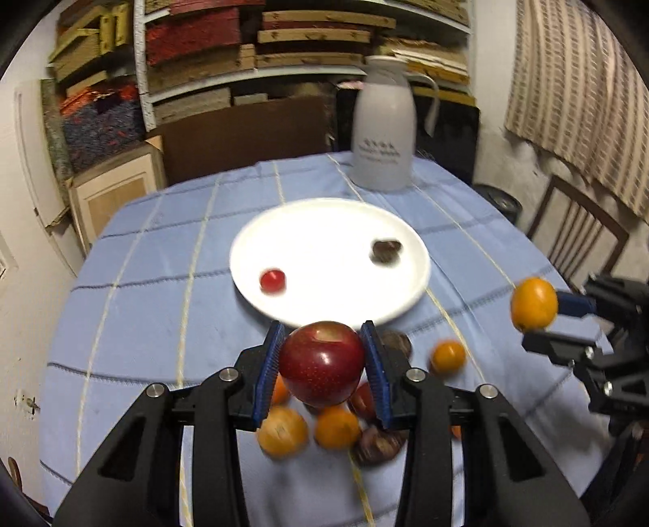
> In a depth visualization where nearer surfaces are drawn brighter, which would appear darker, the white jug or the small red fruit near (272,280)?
The white jug
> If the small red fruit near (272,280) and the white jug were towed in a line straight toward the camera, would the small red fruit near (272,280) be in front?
Yes
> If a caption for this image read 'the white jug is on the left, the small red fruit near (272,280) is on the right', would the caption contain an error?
Yes
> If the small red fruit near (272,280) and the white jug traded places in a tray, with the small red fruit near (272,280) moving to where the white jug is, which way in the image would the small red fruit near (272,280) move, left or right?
Right
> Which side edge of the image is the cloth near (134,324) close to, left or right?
Left
